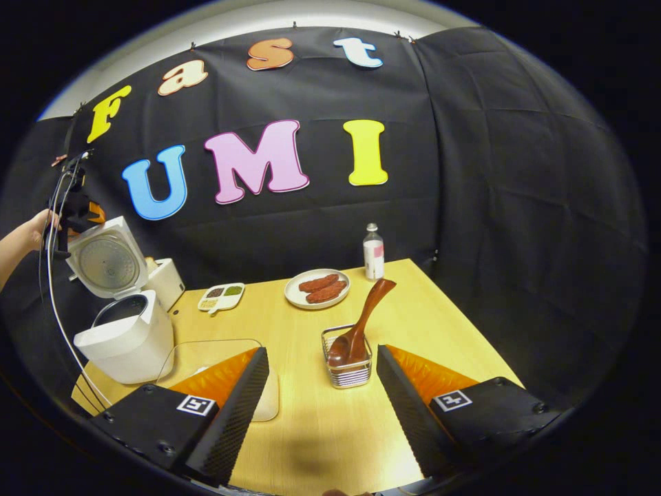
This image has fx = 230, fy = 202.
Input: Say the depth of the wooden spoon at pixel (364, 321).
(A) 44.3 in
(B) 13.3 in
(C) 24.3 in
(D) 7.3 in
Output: (B) 13.3 in
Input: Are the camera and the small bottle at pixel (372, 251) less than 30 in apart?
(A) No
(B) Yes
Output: (B) Yes
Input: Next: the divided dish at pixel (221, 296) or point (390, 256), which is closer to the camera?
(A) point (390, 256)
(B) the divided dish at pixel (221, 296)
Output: (B) the divided dish at pixel (221, 296)
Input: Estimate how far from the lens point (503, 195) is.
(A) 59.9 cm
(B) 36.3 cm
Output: (A) 59.9 cm
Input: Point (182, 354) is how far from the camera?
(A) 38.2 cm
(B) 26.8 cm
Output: (A) 38.2 cm
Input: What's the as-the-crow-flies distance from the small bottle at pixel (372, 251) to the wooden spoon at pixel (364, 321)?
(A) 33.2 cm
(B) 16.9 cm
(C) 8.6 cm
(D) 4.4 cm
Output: (A) 33.2 cm
